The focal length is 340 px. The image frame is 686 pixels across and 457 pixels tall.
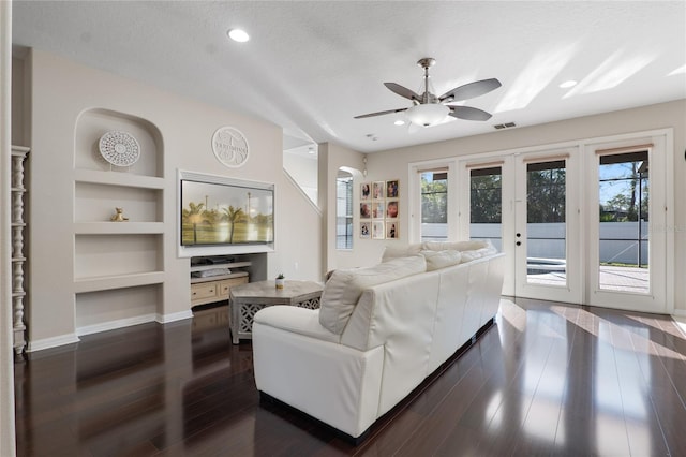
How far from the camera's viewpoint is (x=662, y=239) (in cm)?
436

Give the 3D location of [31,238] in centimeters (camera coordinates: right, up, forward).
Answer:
(-277, -9, 305)

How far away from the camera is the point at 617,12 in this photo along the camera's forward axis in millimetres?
2514

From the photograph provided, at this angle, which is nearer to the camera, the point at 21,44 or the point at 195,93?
the point at 21,44

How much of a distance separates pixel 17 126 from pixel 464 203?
5808 millimetres

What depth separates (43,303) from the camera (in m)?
3.13

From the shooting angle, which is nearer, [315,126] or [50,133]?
[50,133]

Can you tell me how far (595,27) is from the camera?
2697 millimetres

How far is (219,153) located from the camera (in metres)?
4.59

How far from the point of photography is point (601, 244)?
4777mm

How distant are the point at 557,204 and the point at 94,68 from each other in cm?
605

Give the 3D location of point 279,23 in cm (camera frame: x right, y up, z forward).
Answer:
(-50, 160, 267)

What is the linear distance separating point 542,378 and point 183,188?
4110 millimetres

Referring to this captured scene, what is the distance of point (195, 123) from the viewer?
4324mm

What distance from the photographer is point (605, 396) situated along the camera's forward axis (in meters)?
2.23

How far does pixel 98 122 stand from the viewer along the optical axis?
3666mm

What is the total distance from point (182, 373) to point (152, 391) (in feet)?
0.92

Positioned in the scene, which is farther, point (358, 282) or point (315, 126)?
point (315, 126)

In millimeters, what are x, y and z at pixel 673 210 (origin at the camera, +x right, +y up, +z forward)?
(4141, 221, 4289)

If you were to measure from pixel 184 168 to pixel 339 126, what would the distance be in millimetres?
2294

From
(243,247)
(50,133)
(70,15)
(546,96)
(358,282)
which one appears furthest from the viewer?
(243,247)

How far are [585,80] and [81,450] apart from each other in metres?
5.14

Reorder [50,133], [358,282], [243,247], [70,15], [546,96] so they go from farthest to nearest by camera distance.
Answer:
[243,247] > [546,96] > [50,133] > [70,15] > [358,282]
